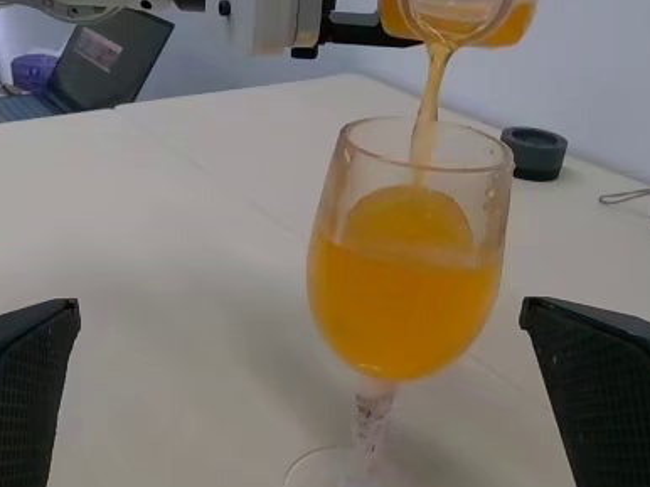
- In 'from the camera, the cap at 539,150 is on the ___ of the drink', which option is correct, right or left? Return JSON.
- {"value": "right"}
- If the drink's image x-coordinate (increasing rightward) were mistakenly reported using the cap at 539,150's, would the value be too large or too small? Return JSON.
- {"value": "too large"}
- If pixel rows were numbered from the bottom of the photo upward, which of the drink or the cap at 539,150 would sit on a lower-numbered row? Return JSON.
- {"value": "the drink"}
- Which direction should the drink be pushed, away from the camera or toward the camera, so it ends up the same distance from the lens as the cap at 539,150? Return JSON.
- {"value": "away from the camera"}
